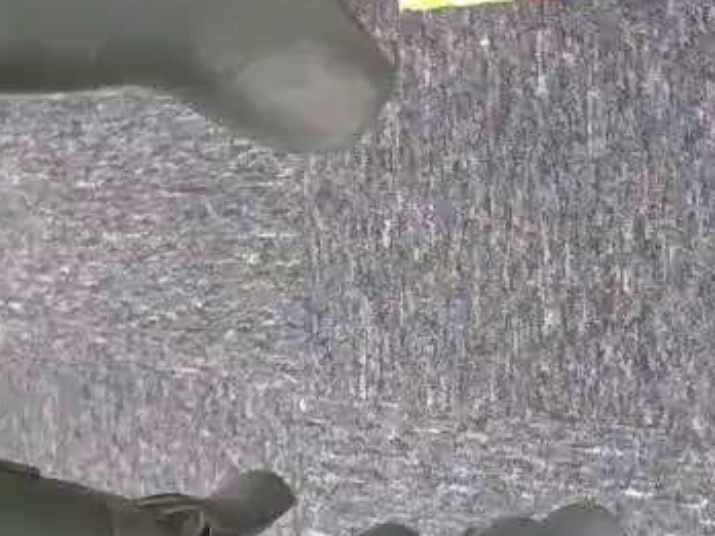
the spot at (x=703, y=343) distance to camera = 52.1 cm
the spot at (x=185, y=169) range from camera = 72.1 cm
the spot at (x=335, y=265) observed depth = 65.2 cm
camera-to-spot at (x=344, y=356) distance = 65.2 cm
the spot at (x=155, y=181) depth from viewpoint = 74.0 cm
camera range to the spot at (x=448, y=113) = 59.9 cm
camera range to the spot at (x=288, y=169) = 67.0 cm
